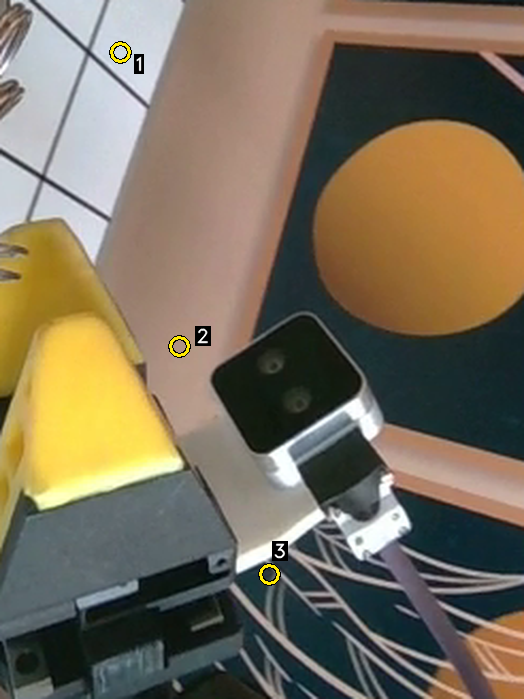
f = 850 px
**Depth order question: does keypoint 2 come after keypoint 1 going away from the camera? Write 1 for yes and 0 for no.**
1

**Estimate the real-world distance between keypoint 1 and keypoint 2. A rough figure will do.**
25 cm.

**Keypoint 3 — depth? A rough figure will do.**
67 cm.

